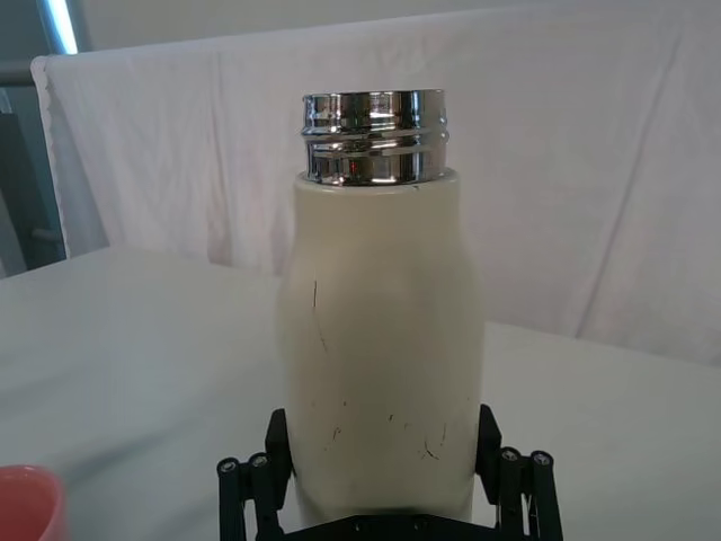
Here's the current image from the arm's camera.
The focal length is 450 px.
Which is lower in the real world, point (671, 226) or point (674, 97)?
point (671, 226)
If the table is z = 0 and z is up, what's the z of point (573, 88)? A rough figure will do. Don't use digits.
twenty-three centimetres
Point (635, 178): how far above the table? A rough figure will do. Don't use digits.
fifteen centimetres
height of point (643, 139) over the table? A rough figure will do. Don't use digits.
nineteen centimetres
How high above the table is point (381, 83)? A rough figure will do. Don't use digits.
twenty-four centimetres
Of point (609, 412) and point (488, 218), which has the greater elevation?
point (488, 218)
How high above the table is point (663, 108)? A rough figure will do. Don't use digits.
twenty-one centimetres
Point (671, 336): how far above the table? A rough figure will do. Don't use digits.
zero centimetres
